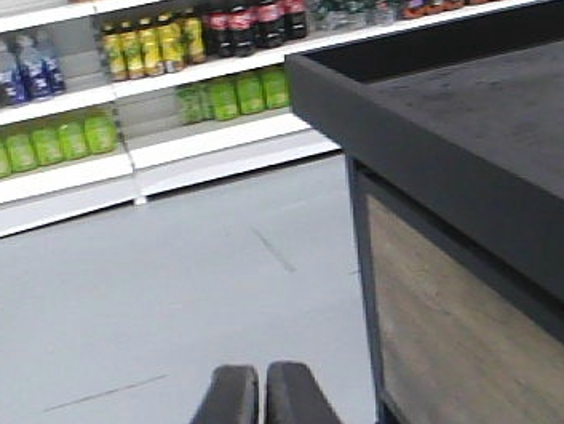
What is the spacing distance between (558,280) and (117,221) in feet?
7.369

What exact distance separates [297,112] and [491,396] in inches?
21.61

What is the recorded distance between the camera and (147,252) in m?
2.521

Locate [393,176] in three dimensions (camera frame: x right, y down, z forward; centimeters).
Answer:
(14.2, -4.4, 101.1)

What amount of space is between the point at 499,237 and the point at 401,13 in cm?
250.4

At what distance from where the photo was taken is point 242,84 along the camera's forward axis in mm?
3144

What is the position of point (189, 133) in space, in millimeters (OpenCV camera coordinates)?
(-367, -309, 3108)

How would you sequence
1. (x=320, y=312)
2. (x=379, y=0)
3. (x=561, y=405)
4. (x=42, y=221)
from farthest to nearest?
1. (x=379, y=0)
2. (x=42, y=221)
3. (x=320, y=312)
4. (x=561, y=405)

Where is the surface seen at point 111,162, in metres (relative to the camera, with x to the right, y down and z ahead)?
(-0.637, -0.184, 2.922)

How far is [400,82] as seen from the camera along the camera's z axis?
131.6 cm

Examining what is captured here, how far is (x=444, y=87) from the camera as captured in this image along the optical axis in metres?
1.260

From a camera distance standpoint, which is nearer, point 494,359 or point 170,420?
point 494,359

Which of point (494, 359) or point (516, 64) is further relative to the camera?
point (516, 64)

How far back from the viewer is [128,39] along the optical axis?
2.870m

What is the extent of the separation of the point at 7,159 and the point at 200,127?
75.2 cm

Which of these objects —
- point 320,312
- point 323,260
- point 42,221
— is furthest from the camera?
point 42,221

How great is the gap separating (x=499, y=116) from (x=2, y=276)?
73.94 inches

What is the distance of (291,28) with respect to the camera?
10.188 ft

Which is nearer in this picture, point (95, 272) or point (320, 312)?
point (320, 312)

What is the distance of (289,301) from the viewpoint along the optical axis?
2085mm

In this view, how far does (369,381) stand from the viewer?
1.710 meters

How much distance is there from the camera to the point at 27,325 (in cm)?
217.7

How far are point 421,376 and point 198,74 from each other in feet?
6.184
